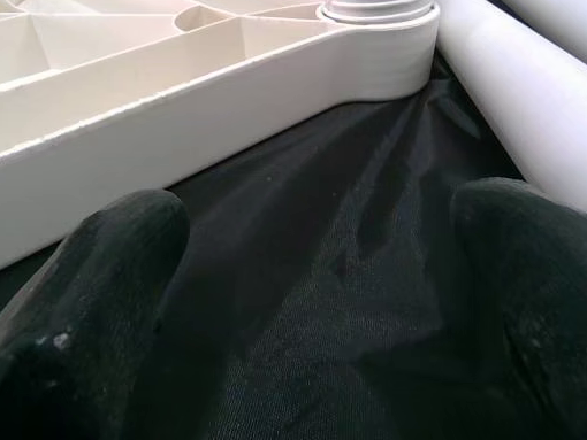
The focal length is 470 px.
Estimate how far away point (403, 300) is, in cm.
10.7
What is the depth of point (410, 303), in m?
0.11
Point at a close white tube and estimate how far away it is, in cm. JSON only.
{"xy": [572, 129], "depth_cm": 10.9}
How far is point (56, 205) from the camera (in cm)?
12.7
